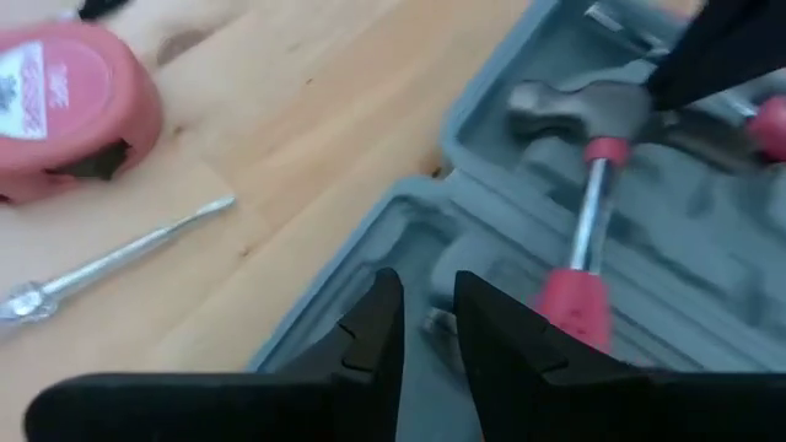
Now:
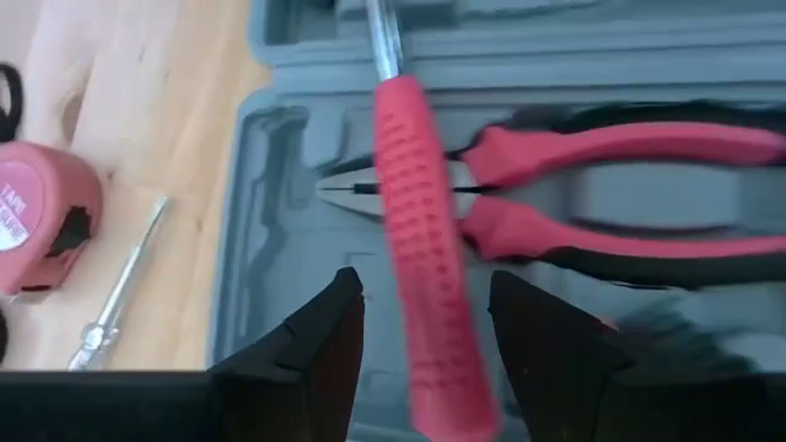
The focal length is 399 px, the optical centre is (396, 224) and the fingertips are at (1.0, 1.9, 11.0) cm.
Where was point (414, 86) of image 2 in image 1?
[604, 298]
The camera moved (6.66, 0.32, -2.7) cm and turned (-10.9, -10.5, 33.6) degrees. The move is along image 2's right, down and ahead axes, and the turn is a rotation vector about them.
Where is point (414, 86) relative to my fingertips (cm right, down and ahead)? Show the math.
Same point in image 1: (604, 298)
Lens distortion: small
Corrected for the turn = (604, 298) rotated by (10.9, 10.5, -33.6) degrees = (692, 62)
Parallax in x = 692 - 414 = 278 px
Pixels from centre = 692 - 396 = 296 px
Depth = (focal length × move right - pixels from centre × move ahead) / parallax = (399 × 6.66 - 296 × (-2.7)) / 278 = (2657.34 - (-799.2)) / 278 = 3456.54 / 278 = 12.4 cm
Right of the camera = (x - centre x) × depth / focal length = (414 - 396) × 12.4 / 399 = 0.6 cm
Down from the camera = (y - centre y) × depth / focal length = (86 - 224) × 12.4 / 399 = -4.3 cm
Offset = (right, down, depth) - fingertips = (0.6, -4.3, 12.4) - (1.0, 1.9, 11.0) = (-0.4, -6.2, 1.4) cm
If I closed now, would that point be between the fingertips? no
